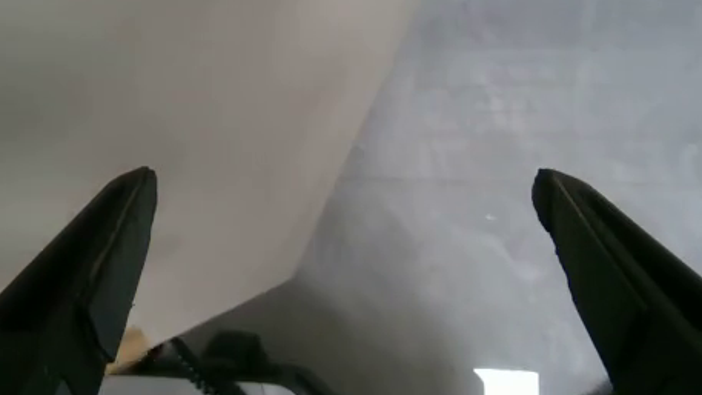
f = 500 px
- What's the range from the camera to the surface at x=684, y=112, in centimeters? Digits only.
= 69
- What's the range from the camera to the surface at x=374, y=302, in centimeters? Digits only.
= 71
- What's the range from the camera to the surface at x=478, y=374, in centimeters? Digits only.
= 69
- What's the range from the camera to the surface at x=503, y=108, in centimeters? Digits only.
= 71
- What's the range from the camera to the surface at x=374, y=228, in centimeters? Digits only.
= 72
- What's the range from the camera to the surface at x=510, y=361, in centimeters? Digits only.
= 68
